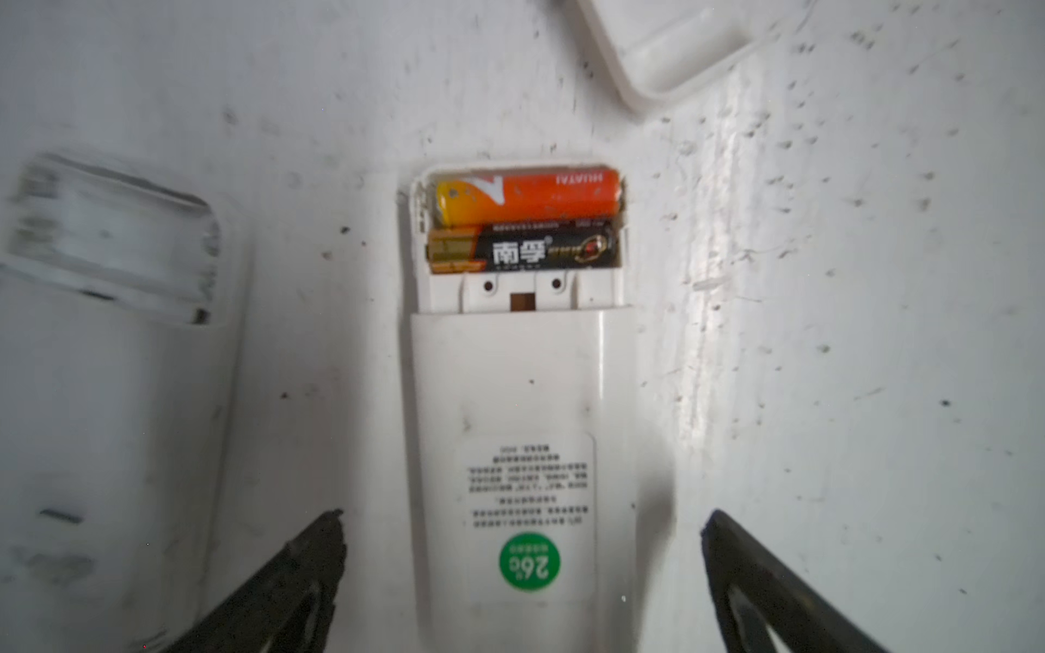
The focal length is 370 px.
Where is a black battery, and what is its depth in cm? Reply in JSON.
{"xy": [525, 252], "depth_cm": 8.4}
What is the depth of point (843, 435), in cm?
10.2
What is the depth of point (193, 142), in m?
0.10
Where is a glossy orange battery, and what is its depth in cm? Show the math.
Location: (525, 196)
Edges: (435, 202), (620, 188)
Size in the image = sqrt((620 - 435)**2 + (202 - 188)**2) = 186 px
Physical size ~ 4.2 cm
Distance from the camera = focal length * physical size / size in the image = 370 * 4.2 / 186 = 8.4 cm
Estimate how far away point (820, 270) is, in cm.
9.7
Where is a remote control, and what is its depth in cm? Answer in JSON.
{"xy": [517, 442], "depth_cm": 8.7}
